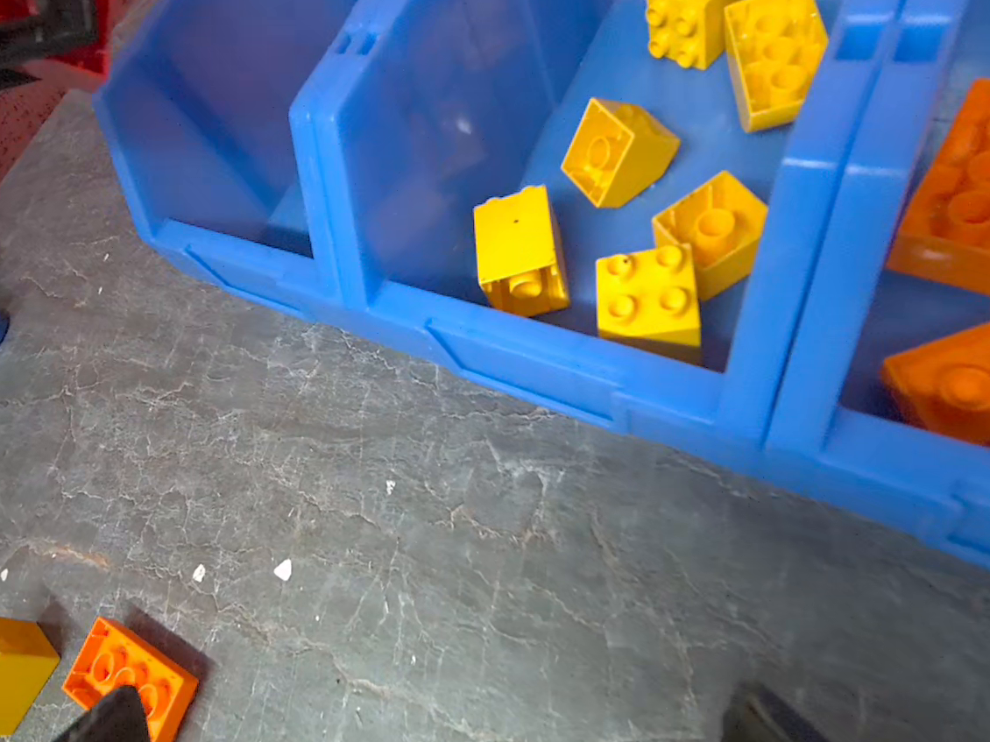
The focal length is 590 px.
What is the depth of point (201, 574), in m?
0.28
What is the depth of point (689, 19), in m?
0.26
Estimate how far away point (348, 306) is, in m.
0.23
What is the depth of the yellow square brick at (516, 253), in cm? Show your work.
Physical size ~ 3.4 cm
Edges: (476, 261), (560, 246)
Size in the image = sqrt((560 - 476)**2 + (261 - 246)**2) = 85 px
Depth = focal length * physical size / size in the image = 590 * 3.4 / 85 = 23.6 cm
